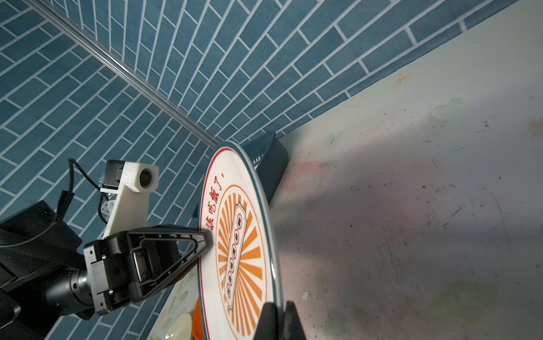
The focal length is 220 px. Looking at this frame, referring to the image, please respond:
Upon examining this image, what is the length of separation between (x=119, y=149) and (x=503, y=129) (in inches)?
35.80

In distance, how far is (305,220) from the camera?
0.371 m

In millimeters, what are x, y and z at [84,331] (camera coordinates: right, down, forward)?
(-523, 423, 589)

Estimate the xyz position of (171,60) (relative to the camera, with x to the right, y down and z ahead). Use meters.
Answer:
(-0.300, -0.304, 0.689)

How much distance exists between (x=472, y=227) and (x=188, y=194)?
2.684 feet

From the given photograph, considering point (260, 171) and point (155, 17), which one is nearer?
point (260, 171)

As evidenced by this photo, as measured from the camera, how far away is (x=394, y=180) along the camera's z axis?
0.281 meters

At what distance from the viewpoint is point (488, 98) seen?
252mm

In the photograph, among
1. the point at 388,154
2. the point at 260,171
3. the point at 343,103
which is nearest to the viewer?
the point at 388,154

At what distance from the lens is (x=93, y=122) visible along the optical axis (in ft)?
2.376

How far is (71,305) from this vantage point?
0.721 ft

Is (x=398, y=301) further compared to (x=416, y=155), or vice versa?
(x=416, y=155)

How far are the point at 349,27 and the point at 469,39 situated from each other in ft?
0.625

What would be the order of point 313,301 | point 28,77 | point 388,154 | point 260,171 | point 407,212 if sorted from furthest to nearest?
point 28,77, point 260,171, point 388,154, point 313,301, point 407,212

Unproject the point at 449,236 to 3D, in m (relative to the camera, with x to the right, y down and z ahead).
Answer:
(0.168, 0.058, 0.198)

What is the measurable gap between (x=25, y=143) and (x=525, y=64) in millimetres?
1032

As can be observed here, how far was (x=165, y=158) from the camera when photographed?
82.0 centimetres

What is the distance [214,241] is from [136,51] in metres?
0.751

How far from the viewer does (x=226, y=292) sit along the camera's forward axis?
0.179 m

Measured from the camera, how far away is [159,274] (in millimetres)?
207

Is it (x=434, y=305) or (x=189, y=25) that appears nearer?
(x=434, y=305)

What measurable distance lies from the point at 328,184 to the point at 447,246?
200 millimetres

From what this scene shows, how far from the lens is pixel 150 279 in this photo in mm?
200
